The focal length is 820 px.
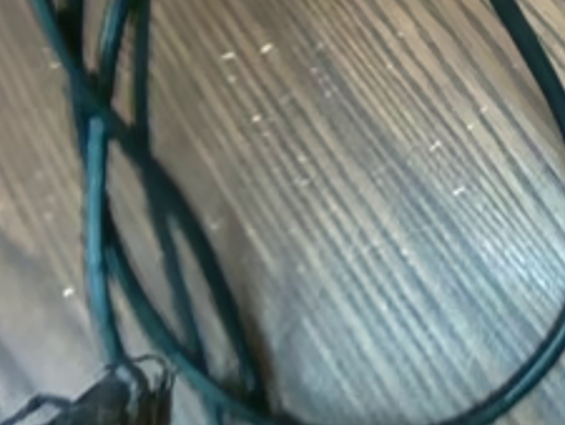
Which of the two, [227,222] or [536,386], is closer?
[536,386]

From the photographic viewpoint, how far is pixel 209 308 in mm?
208

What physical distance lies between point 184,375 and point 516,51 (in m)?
0.114

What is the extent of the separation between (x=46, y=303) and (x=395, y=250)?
0.091 m

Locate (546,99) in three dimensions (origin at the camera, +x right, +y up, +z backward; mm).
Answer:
(65, 28, -193)

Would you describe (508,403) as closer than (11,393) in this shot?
Yes

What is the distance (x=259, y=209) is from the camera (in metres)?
0.210

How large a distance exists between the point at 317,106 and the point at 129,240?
0.194ft

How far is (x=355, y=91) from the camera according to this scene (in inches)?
8.22

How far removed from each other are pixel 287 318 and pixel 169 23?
0.290 feet

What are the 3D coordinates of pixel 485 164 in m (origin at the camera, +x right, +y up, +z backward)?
(0.050, 0.012, -0.195)

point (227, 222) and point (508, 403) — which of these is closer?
point (508, 403)

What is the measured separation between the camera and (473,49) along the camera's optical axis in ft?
0.663

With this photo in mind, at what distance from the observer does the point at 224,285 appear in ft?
0.683

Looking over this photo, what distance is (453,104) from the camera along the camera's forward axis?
201 millimetres

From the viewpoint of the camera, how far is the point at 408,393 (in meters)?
0.190

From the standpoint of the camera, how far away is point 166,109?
0.223 metres

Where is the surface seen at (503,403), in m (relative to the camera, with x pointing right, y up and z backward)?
(0.049, -0.042, -0.181)

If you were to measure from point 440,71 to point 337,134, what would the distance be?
0.031 m

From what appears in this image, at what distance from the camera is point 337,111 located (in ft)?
0.686

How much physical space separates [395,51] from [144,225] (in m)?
0.079
